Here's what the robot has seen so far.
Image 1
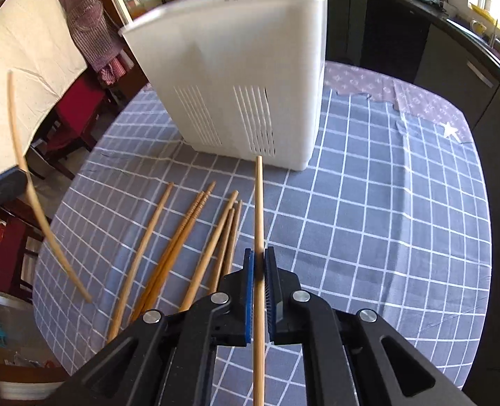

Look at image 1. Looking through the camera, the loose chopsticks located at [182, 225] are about 190 mm away.
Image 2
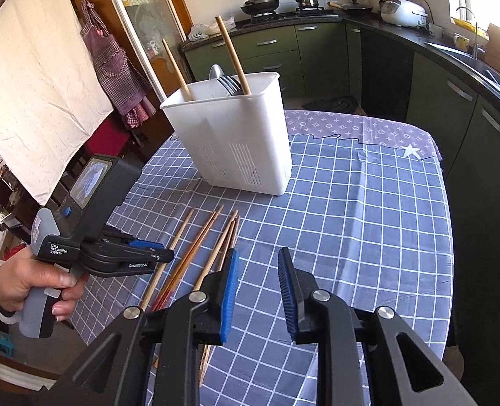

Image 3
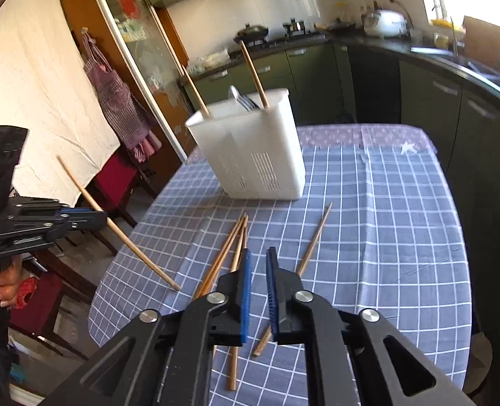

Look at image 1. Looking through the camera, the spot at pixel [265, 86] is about 115 mm away.
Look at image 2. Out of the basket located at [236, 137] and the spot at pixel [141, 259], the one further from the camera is the basket located at [236, 137].
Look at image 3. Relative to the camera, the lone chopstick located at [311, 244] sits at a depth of 265 mm.
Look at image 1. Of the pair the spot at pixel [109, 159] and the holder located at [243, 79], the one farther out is the spot at pixel [109, 159].
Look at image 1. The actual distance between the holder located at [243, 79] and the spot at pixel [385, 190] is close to 156 mm.
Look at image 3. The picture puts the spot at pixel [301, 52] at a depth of 1353 mm.
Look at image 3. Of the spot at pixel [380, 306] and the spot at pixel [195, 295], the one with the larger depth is the spot at pixel [195, 295].
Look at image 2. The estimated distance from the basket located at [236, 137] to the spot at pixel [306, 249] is 152 mm.
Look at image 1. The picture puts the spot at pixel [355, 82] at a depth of 245 mm.
